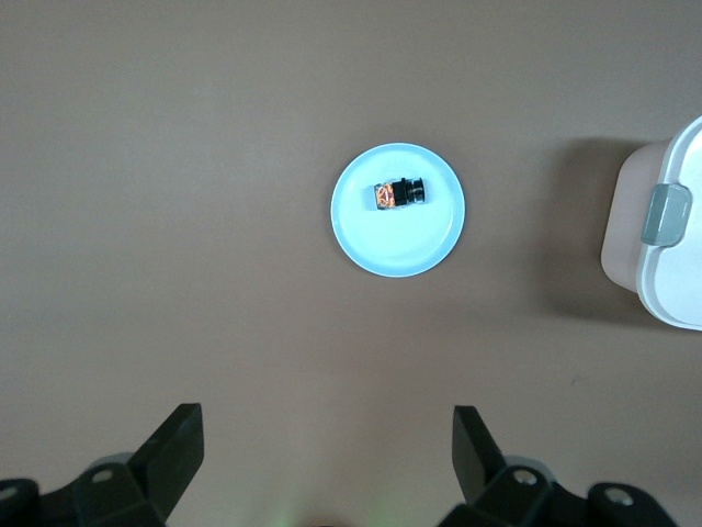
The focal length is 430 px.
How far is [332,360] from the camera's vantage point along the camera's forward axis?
64.9cm

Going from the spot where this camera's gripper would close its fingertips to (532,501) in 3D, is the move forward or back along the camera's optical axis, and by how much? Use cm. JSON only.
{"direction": "back", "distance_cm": 6.9}

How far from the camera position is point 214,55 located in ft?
1.905

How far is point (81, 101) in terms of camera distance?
23.56 inches

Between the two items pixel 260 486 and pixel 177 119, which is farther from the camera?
pixel 260 486

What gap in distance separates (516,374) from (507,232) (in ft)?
0.712

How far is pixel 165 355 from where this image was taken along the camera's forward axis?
658 mm

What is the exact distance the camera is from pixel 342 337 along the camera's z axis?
64.2cm

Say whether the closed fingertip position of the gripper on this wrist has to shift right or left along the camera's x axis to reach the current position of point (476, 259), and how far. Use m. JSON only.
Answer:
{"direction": "right", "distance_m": 0.187}

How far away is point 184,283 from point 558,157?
1.865ft

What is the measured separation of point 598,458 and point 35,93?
39.27 inches

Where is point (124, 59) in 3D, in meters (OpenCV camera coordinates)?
(-0.320, -0.290, 0.587)

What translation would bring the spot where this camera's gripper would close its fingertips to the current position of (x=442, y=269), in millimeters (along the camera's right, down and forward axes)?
(138, -60, 454)

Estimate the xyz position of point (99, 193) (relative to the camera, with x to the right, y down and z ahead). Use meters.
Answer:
(-0.375, -0.109, 0.620)

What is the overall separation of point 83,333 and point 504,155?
0.684m

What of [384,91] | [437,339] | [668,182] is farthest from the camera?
[437,339]

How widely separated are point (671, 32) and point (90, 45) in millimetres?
782

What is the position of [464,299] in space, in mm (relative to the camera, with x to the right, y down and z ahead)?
(162, 45, 624)

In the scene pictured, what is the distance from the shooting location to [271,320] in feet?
2.105

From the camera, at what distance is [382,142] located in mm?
592

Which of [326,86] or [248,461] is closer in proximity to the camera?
[326,86]

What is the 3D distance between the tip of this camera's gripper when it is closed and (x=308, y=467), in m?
0.580

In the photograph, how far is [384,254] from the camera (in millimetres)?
611

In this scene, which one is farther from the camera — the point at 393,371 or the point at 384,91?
the point at 393,371

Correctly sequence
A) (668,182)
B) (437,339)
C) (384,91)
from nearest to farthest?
1. (668,182)
2. (384,91)
3. (437,339)

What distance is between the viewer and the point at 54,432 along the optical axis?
2.260 ft

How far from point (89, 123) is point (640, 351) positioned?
87.0 cm
